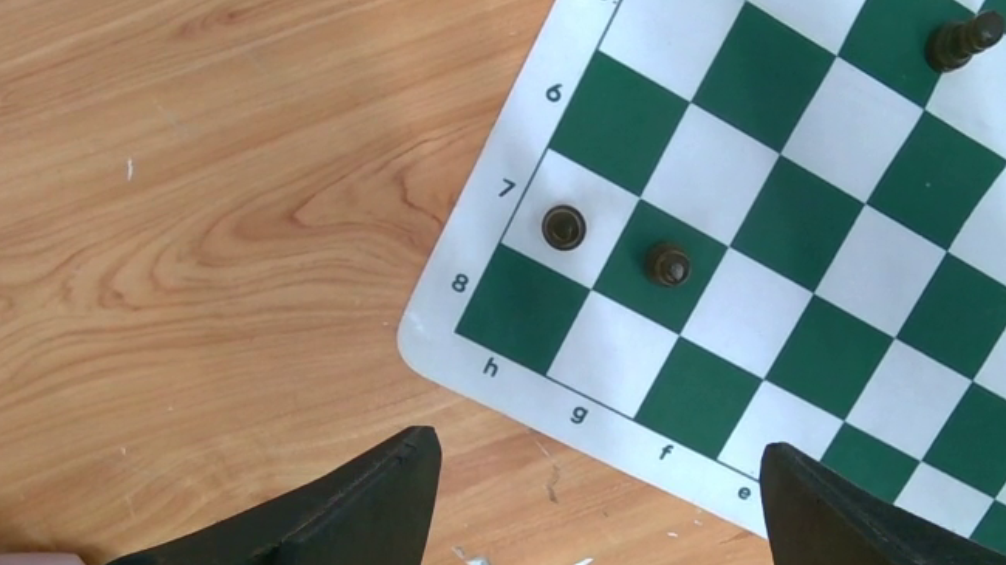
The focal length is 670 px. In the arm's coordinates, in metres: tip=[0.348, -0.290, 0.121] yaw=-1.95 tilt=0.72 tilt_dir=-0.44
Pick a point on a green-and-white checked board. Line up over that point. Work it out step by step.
Green-and-white checked board: pixel (955, 316)
Spot straight below the gripper: (586, 372)
Offset right in the image ≈ 0.141 m
Offset up in the image ≈ 0.024 m
Image right, in the arm's axes = (cos(yaw), sin(yaw)) = (cos(-1.95), sin(-1.95)) = (-0.370, -0.929)
Image up, in the arm's axes = (-sin(yaw), cos(yaw)) = (0.929, -0.370)
Move = offset right × image right + offset up × image up = 0.141 × (-0.370, -0.929) + 0.024 × (0.929, -0.370) = (-0.030, -0.140) m
Target = tip + move = (0.348, -0.290) + (-0.030, -0.140) = (0.318, -0.430) m
Distance to move = √((-0.030)² + (-0.140)²) = 0.143 m
Lined up before moving (within 0.02 m)? 0.143 ≥ 0.02, so no
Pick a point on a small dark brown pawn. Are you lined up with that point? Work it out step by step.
Small dark brown pawn: pixel (958, 41)
Spot straight below the gripper: (586, 372)
Offset right in the image ≈ 0.122 m
Offset up in the image ≈ 0.116 m
Image right, in the arm's axes = (cos(yaw), sin(yaw)) = (cos(-1.95), sin(-1.95)) = (-0.370, -0.929)
Image up, in the arm's axes = (-sin(yaw), cos(yaw)) = (0.929, -0.370)
Move = offset right × image right + offset up × image up = 0.122 × (-0.370, -0.929) + 0.116 × (0.929, -0.370) = (0.063, -0.156) m
Target = tip + move = (0.348, -0.290) + (0.063, -0.156) = (0.411, -0.446) m
Distance to move = √(0.063² + (-0.156)²) = 0.168 m
Lined up (within 0.02 m)? 0.168 ≥ 0.02, so no
